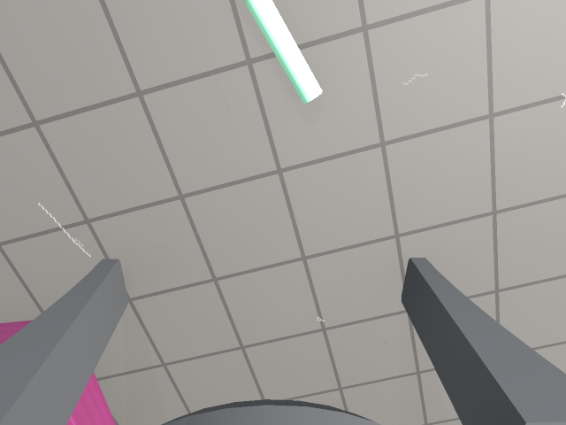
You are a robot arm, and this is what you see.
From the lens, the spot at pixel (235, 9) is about 9 centimeters away.
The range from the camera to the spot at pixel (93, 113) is 10 centimeters.
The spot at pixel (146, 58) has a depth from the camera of 10 centimeters.
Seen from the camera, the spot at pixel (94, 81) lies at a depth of 10 centimeters.
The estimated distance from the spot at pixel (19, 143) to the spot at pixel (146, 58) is 5 centimeters.
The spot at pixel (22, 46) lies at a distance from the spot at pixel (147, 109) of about 3 centimeters.
